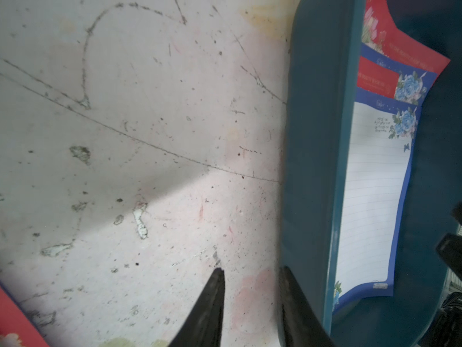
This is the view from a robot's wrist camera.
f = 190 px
Question: vertical offset of the dark teal plastic tray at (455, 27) from the tool axis in the end effector's frame?
Options: 0.121m up | 0.121m down
Answer: 0.121m up

Question: Along the gripper's forward direction, how far do the fingertips have left to the dark teal plastic tray?
Options: 0.187m | 0.116m | 0.299m
Answer: 0.187m

Question: Should you shift left or right to be lined up with the dark teal plastic tray?
Options: left | right
Answer: right

